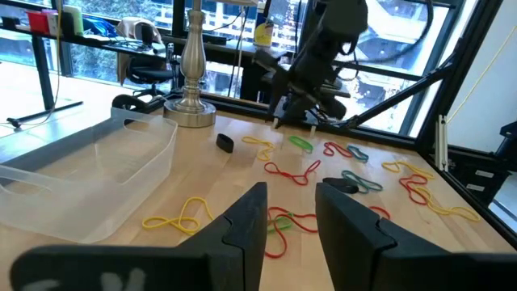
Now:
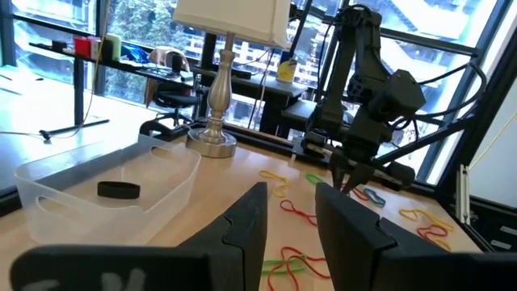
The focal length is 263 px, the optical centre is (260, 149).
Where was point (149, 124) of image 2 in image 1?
[122, 98]
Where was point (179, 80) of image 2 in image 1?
[152, 52]
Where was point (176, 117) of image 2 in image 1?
[154, 93]
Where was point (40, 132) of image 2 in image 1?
[8, 120]
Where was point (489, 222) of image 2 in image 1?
[466, 168]
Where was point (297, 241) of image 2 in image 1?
[283, 201]
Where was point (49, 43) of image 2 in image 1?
[0, 20]
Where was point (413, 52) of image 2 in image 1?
[392, 9]
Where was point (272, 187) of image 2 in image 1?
[256, 151]
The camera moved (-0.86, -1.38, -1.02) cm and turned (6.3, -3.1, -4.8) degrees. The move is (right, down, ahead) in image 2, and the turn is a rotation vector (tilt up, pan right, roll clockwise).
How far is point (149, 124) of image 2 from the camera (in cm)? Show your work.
Match in image 1: (122, 98)
Lens distortion: small
Without the rotation = (122, 98) rotated by (-6.3, 3.1, 4.8) degrees = (145, 118)
Disparity in y = 118 - 124 = -6 px, too small to triangulate
Depth: about 64.6 cm
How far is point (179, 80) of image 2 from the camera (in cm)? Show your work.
Match in image 1: (152, 52)
Lens distortion: small
Without the rotation = (152, 52) rotated by (-6.3, 3.1, 4.8) degrees = (178, 78)
Disparity in y = 78 - 80 = -2 px, too small to triangulate
Depth: about 198.4 cm
